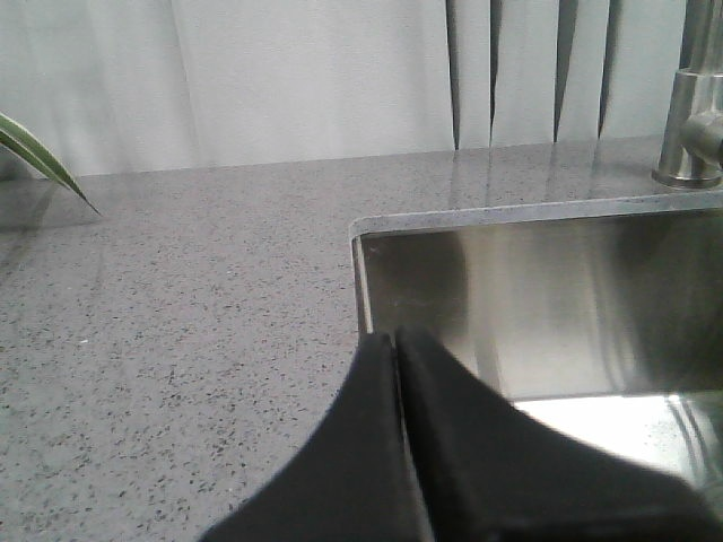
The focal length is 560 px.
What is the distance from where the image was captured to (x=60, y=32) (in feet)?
1.741

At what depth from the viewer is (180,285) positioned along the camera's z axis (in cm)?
36.6

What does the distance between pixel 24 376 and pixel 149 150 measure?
0.342 m

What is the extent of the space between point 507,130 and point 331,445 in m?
0.545

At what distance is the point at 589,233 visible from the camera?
0.470 m

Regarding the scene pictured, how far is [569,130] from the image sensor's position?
57.5cm

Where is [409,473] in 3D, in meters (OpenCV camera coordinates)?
(0.007, 0.027, 0.067)

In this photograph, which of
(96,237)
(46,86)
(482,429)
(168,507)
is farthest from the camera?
(46,86)

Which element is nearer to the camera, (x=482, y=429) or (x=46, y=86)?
(x=482, y=429)

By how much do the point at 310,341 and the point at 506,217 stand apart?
9.04 inches

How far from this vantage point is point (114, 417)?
0.846 feet

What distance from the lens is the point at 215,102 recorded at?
0.575 metres

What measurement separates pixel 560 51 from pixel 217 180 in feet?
1.167

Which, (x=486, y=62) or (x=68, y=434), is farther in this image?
(x=486, y=62)

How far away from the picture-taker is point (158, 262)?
0.399m

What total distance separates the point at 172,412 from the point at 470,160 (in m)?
0.386

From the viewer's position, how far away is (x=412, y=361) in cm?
9.2

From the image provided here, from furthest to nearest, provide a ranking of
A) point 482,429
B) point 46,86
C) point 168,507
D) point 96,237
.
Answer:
point 46,86, point 96,237, point 168,507, point 482,429

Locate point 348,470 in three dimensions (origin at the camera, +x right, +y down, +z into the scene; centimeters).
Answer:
(0.0, 2.6, 6.4)

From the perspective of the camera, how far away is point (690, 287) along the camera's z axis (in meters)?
0.499

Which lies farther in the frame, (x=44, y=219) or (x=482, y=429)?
(x=44, y=219)

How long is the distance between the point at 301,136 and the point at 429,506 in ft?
1.722

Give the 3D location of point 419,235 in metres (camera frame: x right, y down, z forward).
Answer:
(0.059, -0.009, 0.456)
